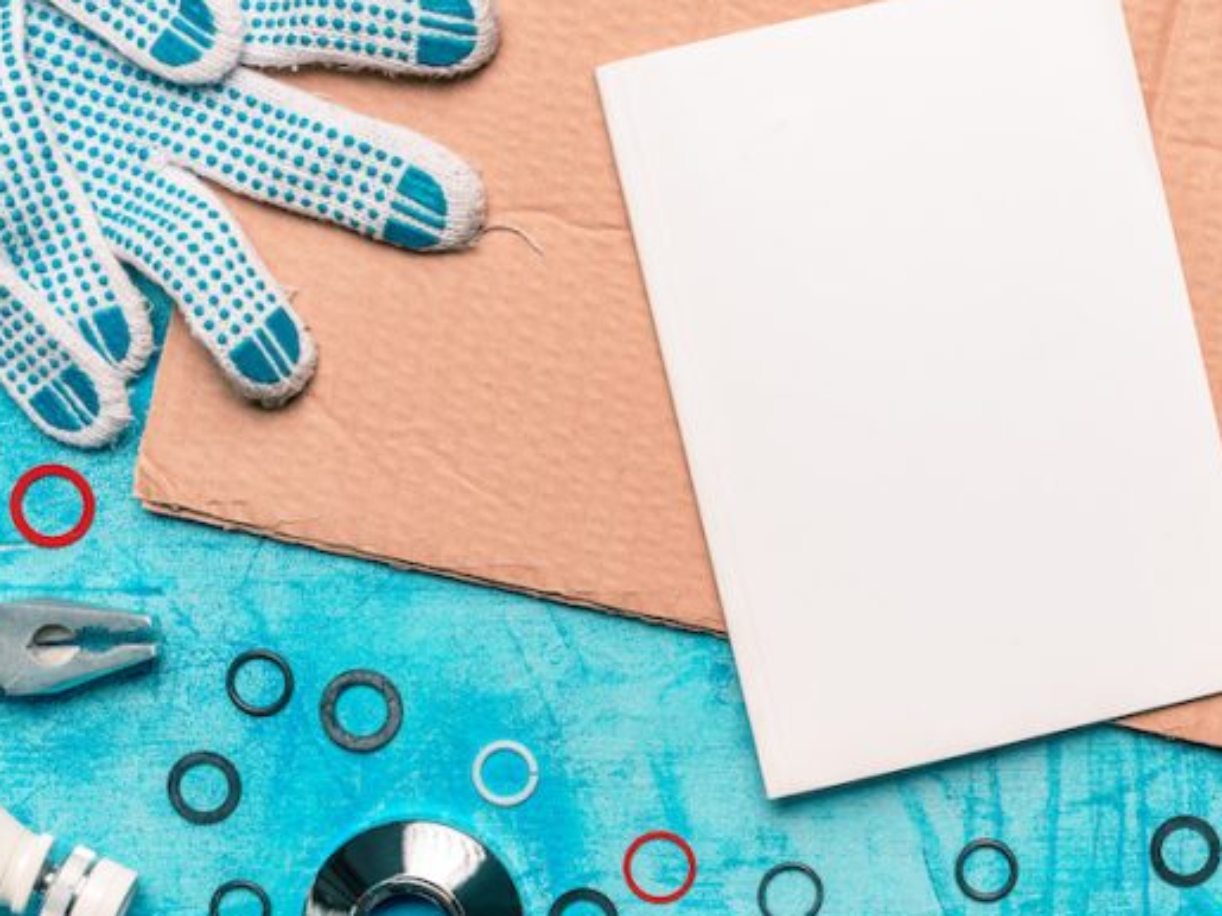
I'd like the distance from the camera to the white notebook cover.
85.4 centimeters.
What distance is pixel 437,691 from the camera at?
85.7 centimeters.
Tell me how far into the scene pixel 995,335 sits, measured from the camera.
85.5 centimeters.
